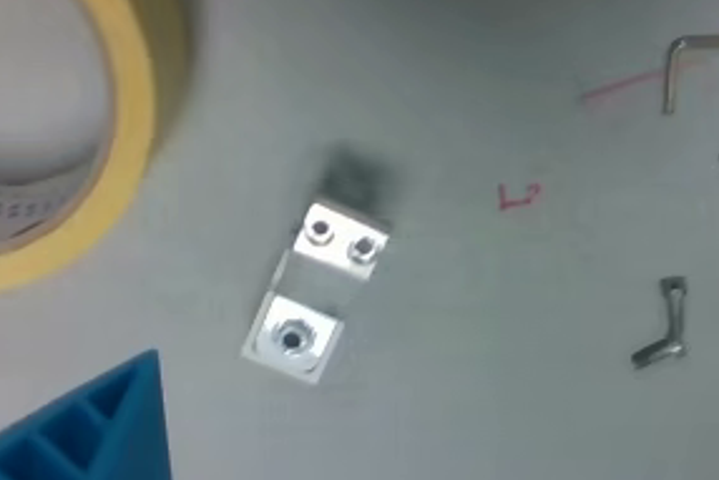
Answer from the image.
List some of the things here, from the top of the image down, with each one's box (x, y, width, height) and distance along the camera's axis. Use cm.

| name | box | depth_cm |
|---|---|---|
| metal bracket | [241, 199, 149, 186] | 40.2 |
| silver screw | [272, 319, 42, 38] | 40.7 |

